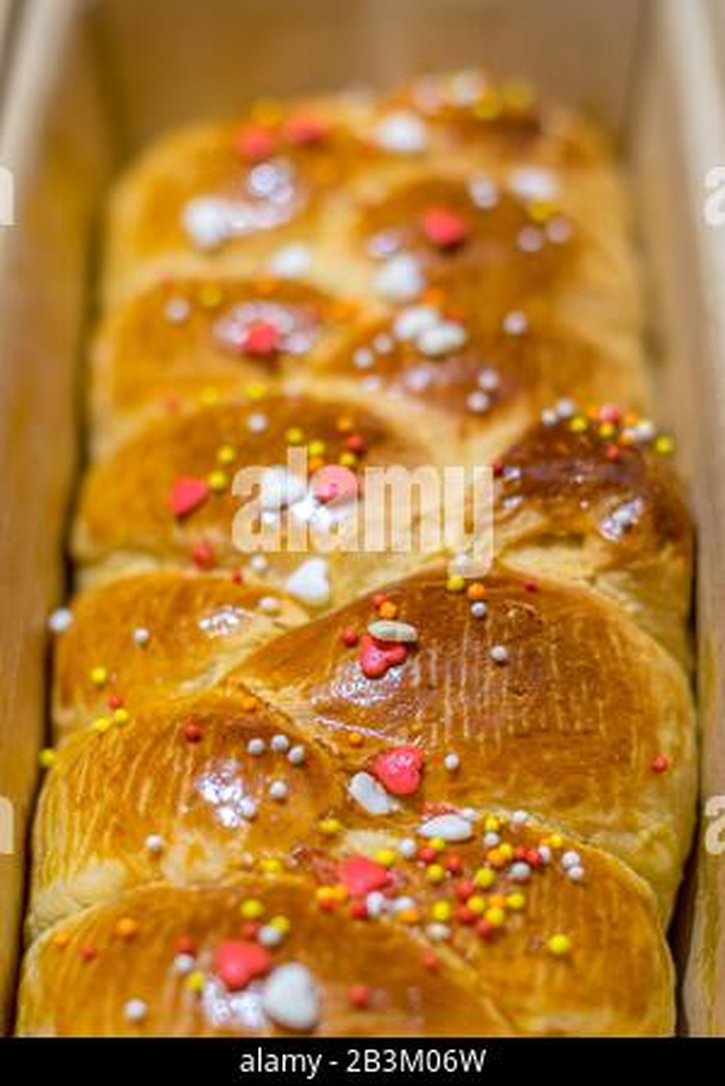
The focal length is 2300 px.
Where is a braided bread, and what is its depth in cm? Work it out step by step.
Pixel: (366, 676)
Opposite edges: (344, 1031), (416, 81)
Apparent size = sqrt((416 - 344)**2 + (1031 - 81)**2) = 953 px
Real size ~ 17.0 cm
Distance from the camera = focal length * real size / apparent size = 2300 * 17.0 / 953 = 41.0 cm
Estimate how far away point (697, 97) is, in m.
0.473
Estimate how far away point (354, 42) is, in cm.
53.7
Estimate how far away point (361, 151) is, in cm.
50.3
